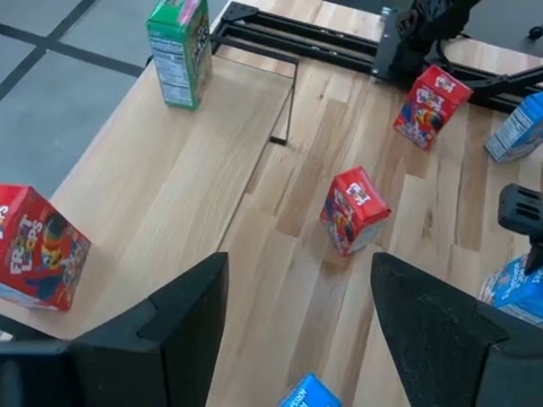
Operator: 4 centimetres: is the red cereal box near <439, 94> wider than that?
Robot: Yes.
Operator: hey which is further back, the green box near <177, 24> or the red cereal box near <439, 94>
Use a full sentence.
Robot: Checking the green box near <177, 24> against the red cereal box near <439, 94>, the farther from the camera turns out to be the red cereal box.
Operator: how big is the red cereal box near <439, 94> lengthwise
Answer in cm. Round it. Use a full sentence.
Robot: In real life, the red cereal box near <439, 94> is about 12 centimetres long.
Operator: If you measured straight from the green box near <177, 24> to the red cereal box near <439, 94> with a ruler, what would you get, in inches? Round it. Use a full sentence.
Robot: Going straight from the green box near <177, 24> to the red cereal box near <439, 94> covers 15 inches.
